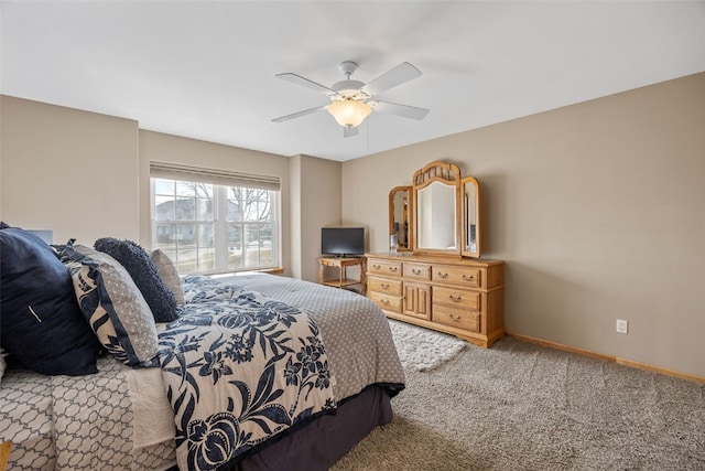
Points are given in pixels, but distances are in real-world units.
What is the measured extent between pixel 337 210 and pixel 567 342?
358 cm

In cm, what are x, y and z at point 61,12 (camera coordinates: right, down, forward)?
(-159, -121, 168)

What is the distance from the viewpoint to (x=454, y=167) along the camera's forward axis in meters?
3.58

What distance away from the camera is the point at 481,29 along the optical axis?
182cm

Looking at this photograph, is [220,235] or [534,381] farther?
[220,235]

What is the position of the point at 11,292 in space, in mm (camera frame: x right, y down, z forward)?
(-1064, 179, 962)

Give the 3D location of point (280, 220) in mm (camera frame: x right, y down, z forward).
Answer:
(-1133, -242, 4840)

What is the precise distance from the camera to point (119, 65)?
2191mm

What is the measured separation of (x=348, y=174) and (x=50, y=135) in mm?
3592

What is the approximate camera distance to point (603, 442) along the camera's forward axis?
1721mm

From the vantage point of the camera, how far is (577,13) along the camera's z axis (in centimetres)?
170

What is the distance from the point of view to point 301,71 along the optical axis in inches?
89.4

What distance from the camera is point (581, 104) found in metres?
2.85

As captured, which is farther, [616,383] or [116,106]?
[116,106]

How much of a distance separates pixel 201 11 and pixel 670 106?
3422 millimetres

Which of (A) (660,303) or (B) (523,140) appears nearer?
(A) (660,303)

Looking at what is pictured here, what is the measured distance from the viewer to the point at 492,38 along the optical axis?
190 centimetres

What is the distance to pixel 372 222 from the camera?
188 inches

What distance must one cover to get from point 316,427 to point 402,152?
12.0 feet

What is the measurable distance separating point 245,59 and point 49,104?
84.8 inches

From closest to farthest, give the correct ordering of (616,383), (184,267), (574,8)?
(574,8)
(616,383)
(184,267)

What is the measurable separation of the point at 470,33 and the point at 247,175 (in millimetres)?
3429

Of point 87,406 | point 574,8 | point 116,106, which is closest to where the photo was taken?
point 87,406
